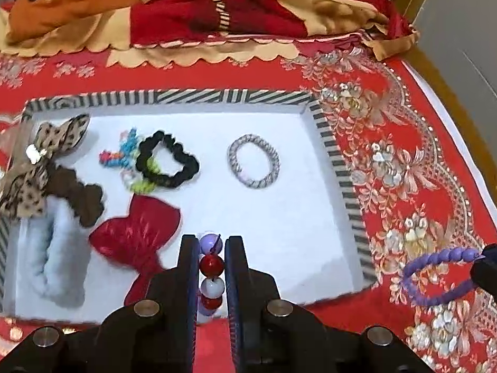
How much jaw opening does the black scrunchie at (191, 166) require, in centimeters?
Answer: Just about 6.0 cm.
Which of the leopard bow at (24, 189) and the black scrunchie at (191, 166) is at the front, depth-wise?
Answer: The leopard bow is nearer the lens.
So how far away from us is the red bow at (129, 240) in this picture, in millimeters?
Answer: Somewhere near 261 mm.
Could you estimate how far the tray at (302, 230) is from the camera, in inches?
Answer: Depth: 12.1 in.
